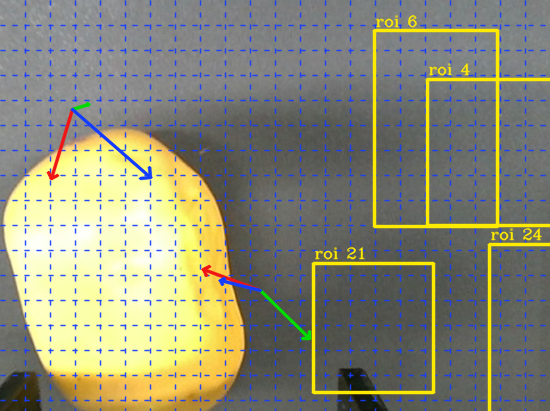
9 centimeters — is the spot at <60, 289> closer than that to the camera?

no

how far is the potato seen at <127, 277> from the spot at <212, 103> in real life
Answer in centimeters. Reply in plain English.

The spot at <212, 103> and the potato seen at <127, 277> sit about 6.8 centimeters from each other.

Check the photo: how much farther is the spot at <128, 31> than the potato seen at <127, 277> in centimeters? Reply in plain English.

From the viewpoint, the spot at <128, 31> is farther than the potato seen at <127, 277> by approximately 3.1 centimeters.

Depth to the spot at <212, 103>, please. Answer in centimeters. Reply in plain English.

The z-distance from the camera to the spot at <212, 103> is 16.8 centimeters.

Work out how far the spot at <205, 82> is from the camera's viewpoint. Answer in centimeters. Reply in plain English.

Seen from the camera, the spot at <205, 82> lies at a depth of 16.6 centimeters.

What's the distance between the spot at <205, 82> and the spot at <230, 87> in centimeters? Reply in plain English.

The distance separating the spot at <205, 82> and the spot at <230, 87> is roughly 0.8 centimeters.

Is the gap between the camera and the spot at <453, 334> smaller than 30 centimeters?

yes

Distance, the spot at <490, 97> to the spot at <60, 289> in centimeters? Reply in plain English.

A string stretched from the spot at <490, 97> to the spot at <60, 289> would measure 15.1 centimeters.

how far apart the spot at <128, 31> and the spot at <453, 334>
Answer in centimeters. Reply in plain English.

Between the spot at <128, 31> and the spot at <453, 334>, the distance is 16.0 centimeters.

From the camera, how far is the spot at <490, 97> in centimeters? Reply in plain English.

From the look of it, the spot at <490, 97> is 18.2 centimeters from the camera.

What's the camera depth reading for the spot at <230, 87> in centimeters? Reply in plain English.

Along the camera's viewing axis, the spot at <230, 87> is 16.8 centimeters out.

